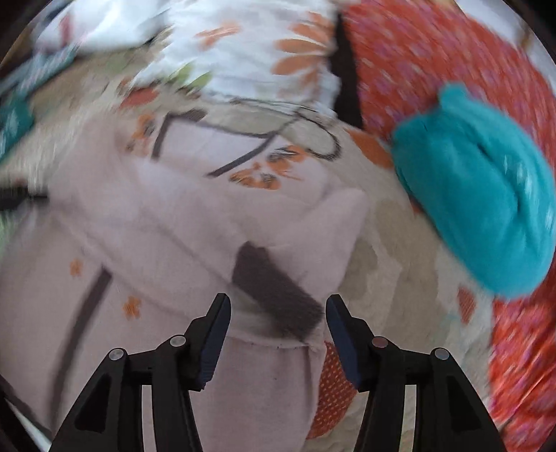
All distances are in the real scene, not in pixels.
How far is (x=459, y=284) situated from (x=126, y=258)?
0.41m

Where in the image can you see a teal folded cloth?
(486, 205)

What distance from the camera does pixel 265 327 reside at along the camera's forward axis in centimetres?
15.8

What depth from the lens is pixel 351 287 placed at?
0.673 feet

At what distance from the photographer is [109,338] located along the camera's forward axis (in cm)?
12.1

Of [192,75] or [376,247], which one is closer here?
[376,247]

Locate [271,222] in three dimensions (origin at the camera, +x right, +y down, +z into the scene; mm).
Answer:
(-6, -3, 210)

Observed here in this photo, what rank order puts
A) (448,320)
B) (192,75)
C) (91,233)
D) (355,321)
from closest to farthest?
(355,321)
(91,233)
(448,320)
(192,75)

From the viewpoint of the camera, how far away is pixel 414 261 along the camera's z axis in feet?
0.77

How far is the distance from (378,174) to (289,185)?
156mm

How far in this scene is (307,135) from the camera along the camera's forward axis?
1.034 ft

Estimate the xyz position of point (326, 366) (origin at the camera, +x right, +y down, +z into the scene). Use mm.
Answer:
(42, 120, 158)

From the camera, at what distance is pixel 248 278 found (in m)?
0.17

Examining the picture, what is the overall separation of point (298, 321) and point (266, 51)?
1.223 ft

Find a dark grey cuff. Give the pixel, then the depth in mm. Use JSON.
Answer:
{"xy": [278, 299], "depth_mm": 166}

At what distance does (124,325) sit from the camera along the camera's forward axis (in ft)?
0.43

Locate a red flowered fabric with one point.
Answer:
(443,47)

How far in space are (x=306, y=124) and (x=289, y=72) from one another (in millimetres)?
94

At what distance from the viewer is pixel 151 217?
0.626 feet

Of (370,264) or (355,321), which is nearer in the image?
(355,321)
